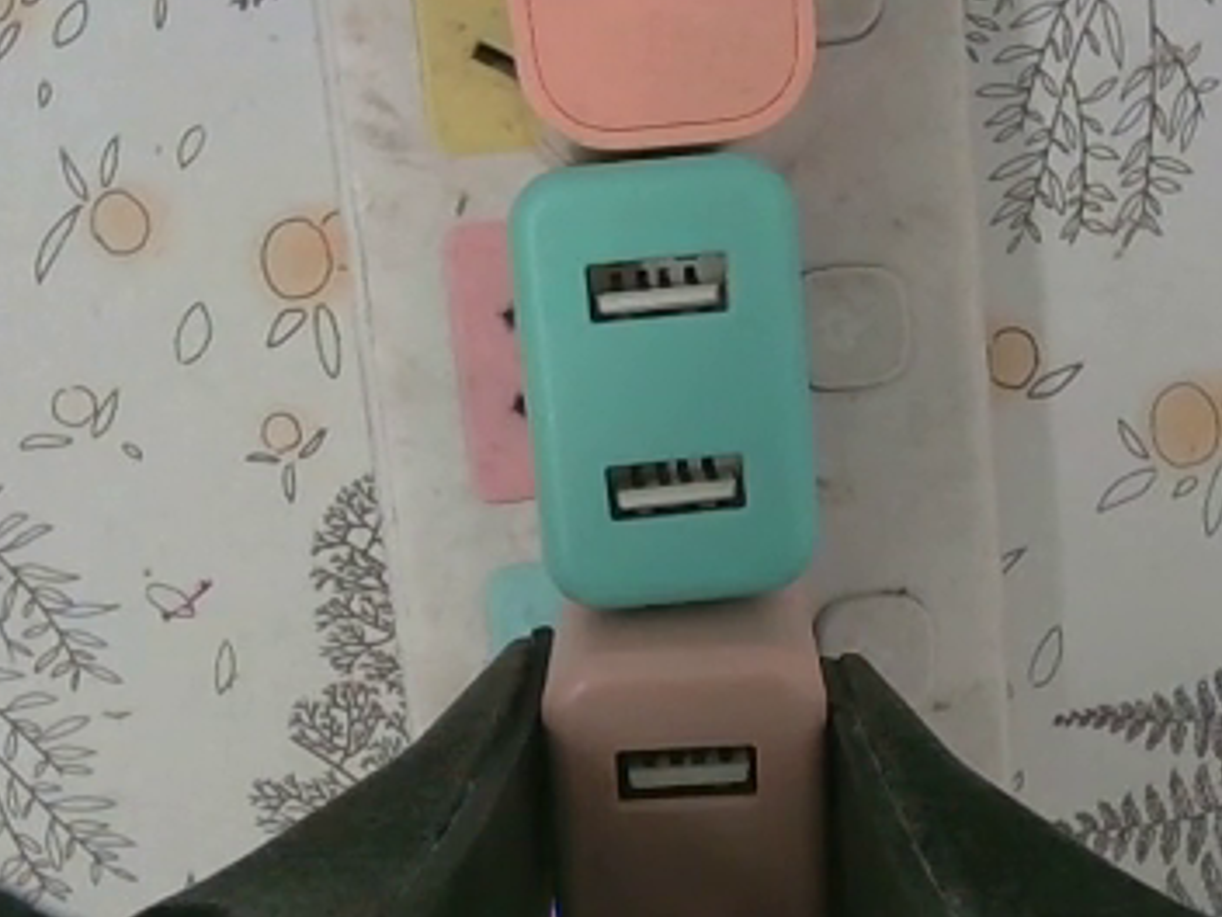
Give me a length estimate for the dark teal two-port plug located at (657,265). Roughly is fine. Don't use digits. four centimetres
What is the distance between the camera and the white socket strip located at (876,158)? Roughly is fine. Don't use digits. seventeen centimetres
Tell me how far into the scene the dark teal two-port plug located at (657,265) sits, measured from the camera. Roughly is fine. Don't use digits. twelve centimetres
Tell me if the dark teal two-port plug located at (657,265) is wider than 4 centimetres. no
